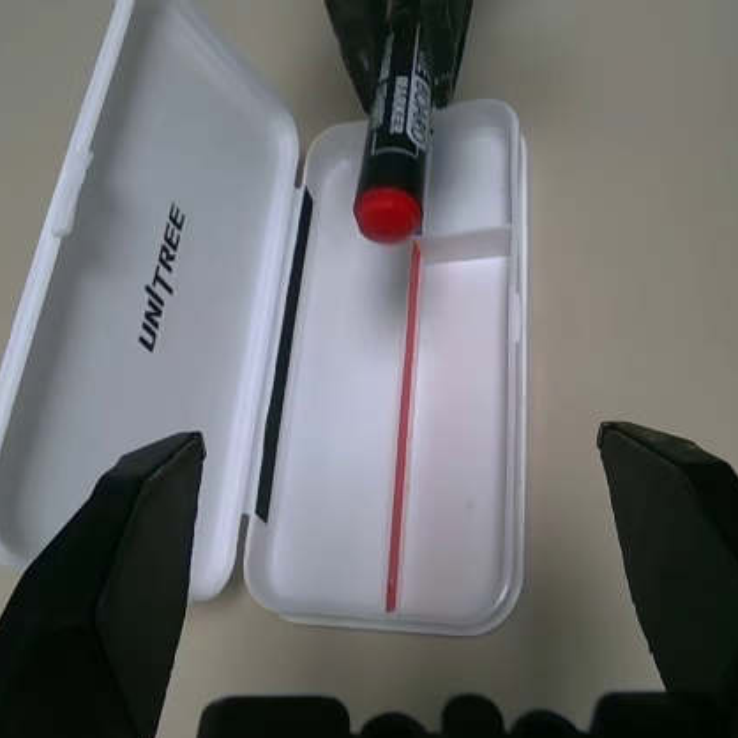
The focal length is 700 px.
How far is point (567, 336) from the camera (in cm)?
23.2
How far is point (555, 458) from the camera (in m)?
0.22
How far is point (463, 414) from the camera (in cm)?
22.9
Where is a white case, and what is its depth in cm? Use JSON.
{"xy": [182, 142], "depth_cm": 23.8}
